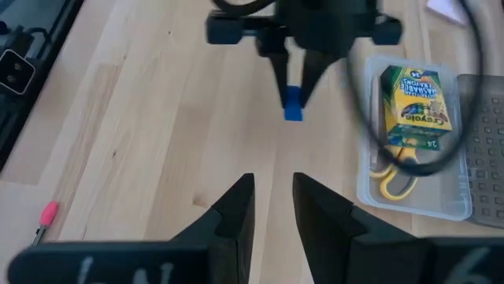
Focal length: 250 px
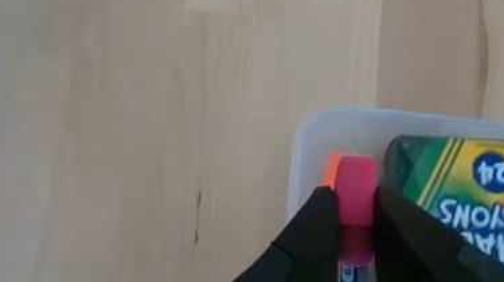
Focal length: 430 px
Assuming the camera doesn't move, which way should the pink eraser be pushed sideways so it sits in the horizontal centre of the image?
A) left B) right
A
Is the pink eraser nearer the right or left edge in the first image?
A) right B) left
B
